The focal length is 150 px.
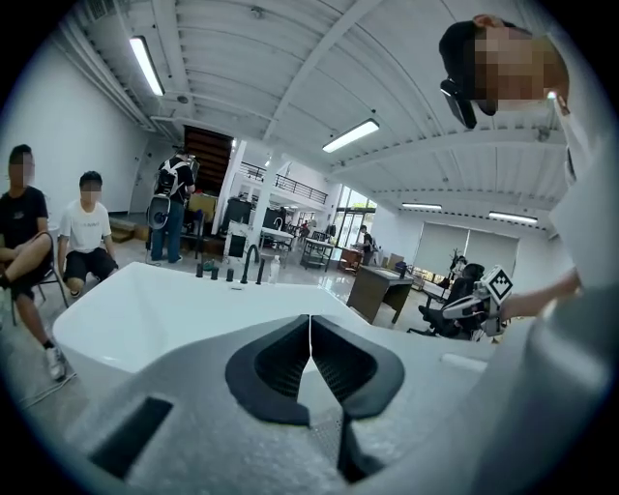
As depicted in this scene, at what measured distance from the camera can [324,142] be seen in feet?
8.747

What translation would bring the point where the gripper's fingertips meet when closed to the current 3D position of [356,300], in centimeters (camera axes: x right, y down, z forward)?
(60.5, 67.9, 171.0)

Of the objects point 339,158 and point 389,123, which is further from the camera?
point 339,158

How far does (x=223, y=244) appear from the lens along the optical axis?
2.807m

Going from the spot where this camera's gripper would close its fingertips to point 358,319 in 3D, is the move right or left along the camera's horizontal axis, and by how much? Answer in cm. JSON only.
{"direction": "right", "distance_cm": 30.5}

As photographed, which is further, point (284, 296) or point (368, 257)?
point (368, 257)

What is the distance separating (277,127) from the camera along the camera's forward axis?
2.396 m

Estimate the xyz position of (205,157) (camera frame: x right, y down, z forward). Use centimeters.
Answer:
(-264.4, -223.1, 290.8)

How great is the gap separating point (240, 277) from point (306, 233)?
313.0 cm

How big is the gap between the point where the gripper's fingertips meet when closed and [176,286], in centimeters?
104.9

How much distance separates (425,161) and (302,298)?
10.693 ft

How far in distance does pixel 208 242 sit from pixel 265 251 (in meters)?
1.272

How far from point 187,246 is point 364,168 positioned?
4362mm

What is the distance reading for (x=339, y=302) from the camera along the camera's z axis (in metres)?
1.054

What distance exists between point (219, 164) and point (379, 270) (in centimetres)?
444.3

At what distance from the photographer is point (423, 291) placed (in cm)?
436.4

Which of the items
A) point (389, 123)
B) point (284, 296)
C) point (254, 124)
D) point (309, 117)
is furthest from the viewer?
point (254, 124)

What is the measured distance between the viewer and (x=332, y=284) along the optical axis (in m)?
3.221

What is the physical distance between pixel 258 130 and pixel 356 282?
11.383 feet

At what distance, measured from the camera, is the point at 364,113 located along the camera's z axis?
5.331 ft

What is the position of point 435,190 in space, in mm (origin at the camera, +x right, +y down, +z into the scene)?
(3325, -1436, 3041)

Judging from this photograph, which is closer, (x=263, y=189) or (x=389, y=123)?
(x=389, y=123)

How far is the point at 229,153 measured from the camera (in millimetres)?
3040

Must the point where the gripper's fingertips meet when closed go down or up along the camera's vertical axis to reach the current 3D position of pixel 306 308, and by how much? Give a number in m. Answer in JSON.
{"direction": "down", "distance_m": 0.467}

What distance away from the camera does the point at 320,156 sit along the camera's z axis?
128.96 inches

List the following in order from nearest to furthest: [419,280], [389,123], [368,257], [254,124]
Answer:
[389,123]
[254,124]
[368,257]
[419,280]

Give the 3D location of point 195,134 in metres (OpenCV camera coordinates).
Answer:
(-2.660, -2.575, 2.396)
